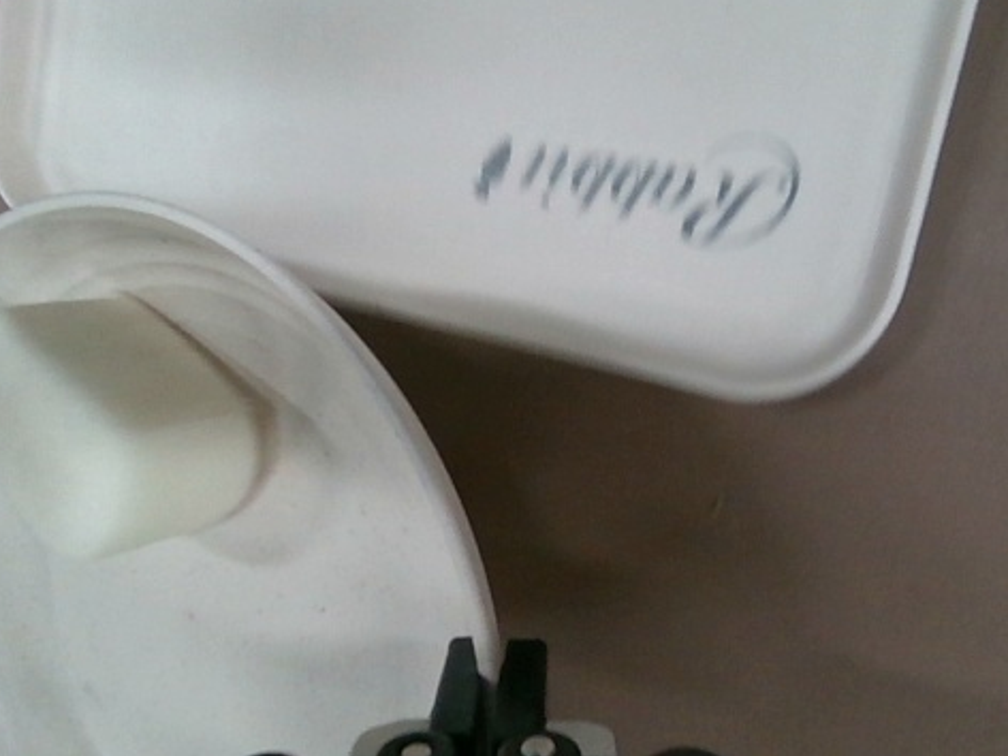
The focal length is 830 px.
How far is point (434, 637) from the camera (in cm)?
17.8
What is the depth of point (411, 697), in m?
0.18
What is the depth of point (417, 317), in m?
0.23
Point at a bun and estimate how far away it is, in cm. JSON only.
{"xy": [120, 426], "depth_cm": 17.7}
